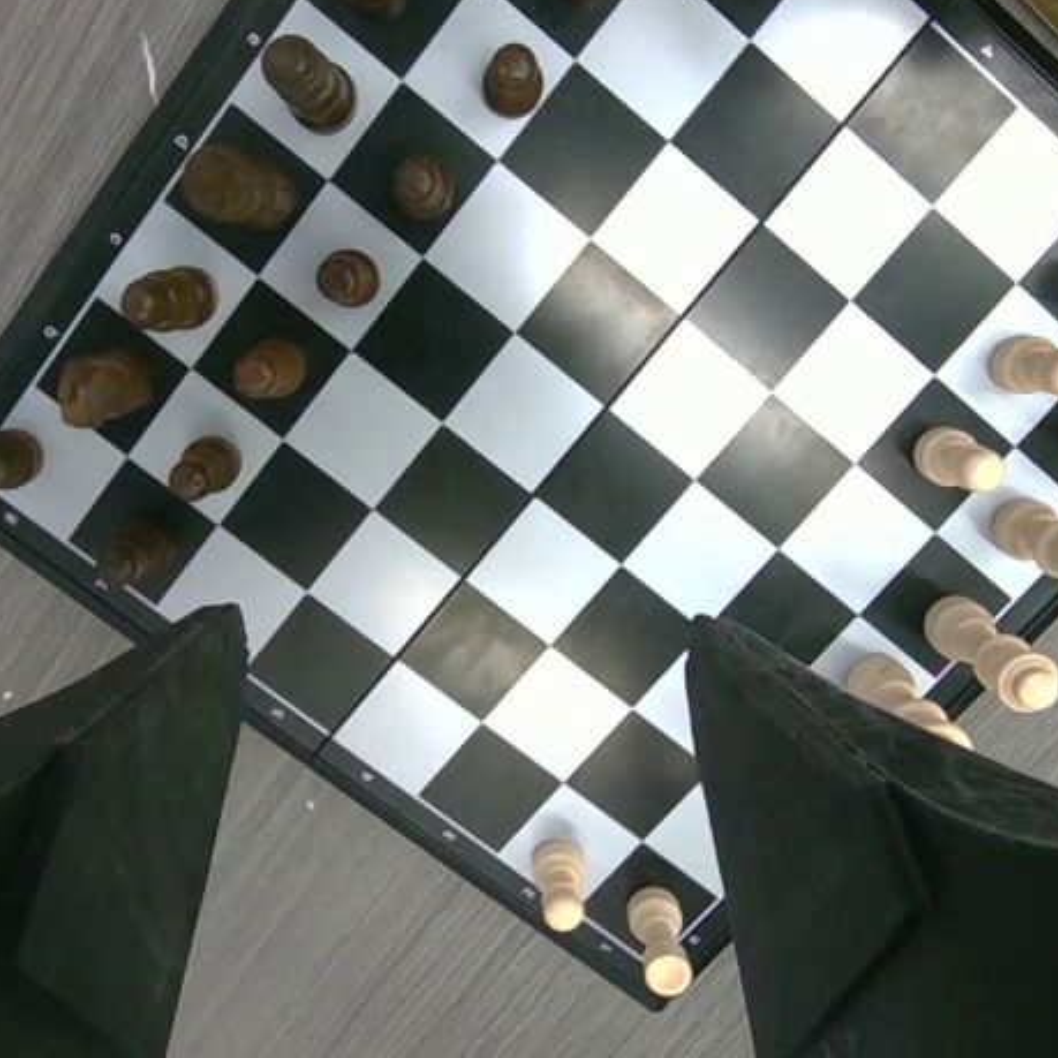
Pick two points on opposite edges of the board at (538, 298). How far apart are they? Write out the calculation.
Physical span ≈ 25.1 cm
Edge pixels: (199, 53), (944, 593)
Span in the image = sqrt((944 - 199)^2 + (593 - 53)^2) = 920 px
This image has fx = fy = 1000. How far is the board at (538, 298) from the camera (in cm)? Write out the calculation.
Depth = focal length * physical span / span in the image = 1000 * 25.1 / 920 = 27.3 cm
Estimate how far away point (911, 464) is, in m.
0.276
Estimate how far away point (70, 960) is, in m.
0.088
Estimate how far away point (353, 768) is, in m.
0.303
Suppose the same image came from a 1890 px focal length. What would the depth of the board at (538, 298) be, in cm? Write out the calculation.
Depth = focal length * physical span / span in the image = 1890 * 25.1 / 920 = 51.6 cm
